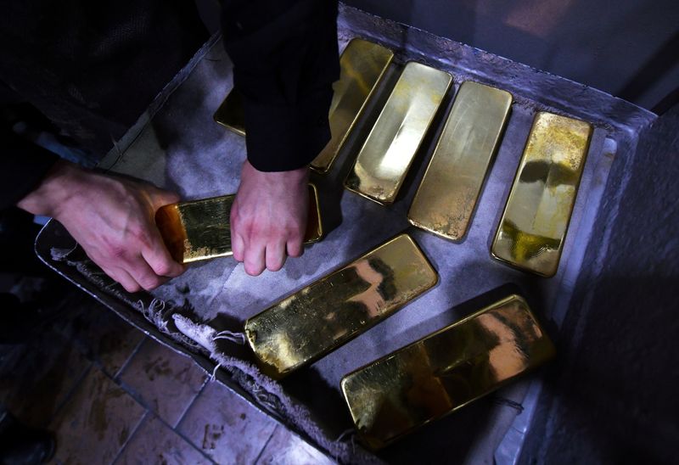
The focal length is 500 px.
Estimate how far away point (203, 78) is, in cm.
74.2
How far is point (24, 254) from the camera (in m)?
0.856
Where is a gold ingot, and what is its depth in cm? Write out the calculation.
Pixel: (445, 372)
Edges: (351, 416), (538, 324)
Size in the image = √((538 − 351)² + (416 − 324)²) = 208 px
Real size ≈ 24.0 cm
Depth = focal length × real size / size in the image = 500 × 24.0 / 208 = 57.7 cm
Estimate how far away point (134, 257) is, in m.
0.596
